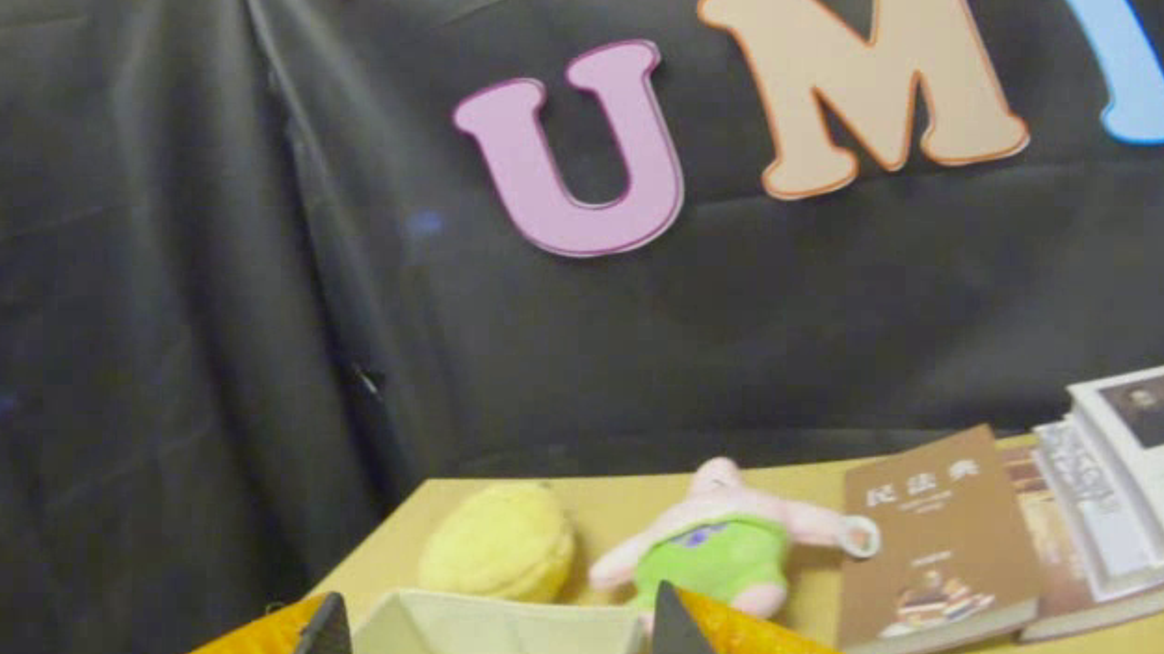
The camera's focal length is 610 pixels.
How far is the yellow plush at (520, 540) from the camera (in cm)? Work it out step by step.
True span ~ 14.4 cm
Opposite edges: (432, 533), (579, 546)
Span in the image = sqrt((579 - 432)**2 + (546 - 533)**2) = 148 px
Depth = focal length * true span / span in the image = 610 * 14.4 / 148 = 59.4 cm
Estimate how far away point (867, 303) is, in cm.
67.9
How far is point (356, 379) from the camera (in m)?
1.041
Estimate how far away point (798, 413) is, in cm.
78.0
